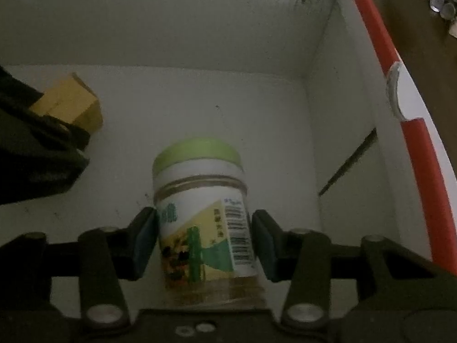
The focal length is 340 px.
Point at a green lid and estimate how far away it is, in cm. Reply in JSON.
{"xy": [191, 149], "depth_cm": 14.9}
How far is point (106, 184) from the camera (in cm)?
19.7
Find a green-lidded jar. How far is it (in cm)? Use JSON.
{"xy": [199, 188], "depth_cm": 13.8}
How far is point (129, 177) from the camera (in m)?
0.201
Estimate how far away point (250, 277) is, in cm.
12.1
